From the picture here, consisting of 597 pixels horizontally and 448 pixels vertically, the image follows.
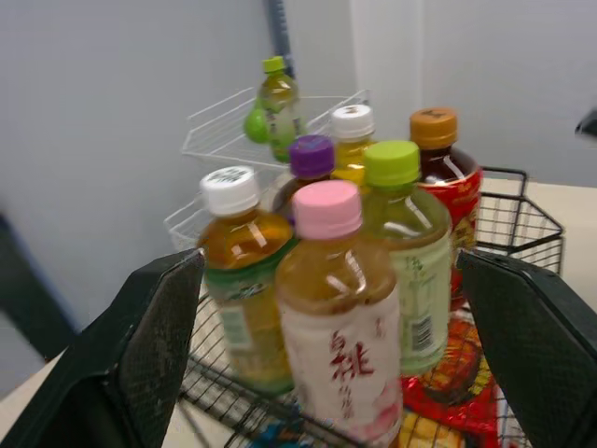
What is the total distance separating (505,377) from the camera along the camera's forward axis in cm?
8.0

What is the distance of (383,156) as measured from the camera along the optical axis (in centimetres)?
19.4

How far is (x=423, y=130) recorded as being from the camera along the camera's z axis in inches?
9.41

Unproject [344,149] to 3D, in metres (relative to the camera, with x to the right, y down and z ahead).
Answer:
(0.033, -0.057, 0.278)

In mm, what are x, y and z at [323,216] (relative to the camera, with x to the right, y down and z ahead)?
(10, -4, 170)

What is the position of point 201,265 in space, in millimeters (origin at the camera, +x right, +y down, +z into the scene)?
(-26, 11, 99)

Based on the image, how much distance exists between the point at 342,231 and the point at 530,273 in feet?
0.334

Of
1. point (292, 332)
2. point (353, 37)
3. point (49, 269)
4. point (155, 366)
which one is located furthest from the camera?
point (353, 37)

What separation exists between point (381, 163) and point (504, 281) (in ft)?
0.404

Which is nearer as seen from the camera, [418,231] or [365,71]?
[418,231]

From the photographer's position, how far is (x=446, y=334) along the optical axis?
247 mm

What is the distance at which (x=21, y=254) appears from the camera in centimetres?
59.2

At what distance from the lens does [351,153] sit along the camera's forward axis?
10.93 inches

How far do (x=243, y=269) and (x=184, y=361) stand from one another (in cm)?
12.2

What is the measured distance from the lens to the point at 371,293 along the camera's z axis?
174 mm

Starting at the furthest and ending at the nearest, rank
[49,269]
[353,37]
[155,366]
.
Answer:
[353,37] > [49,269] > [155,366]

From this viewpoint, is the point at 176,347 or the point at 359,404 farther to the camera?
the point at 359,404

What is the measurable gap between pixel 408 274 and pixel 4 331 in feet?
2.305

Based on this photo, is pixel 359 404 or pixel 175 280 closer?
pixel 175 280

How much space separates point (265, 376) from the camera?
23.6 centimetres

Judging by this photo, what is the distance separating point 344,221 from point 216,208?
0.237 ft

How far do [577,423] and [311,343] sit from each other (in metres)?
0.133

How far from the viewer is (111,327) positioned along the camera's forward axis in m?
0.063
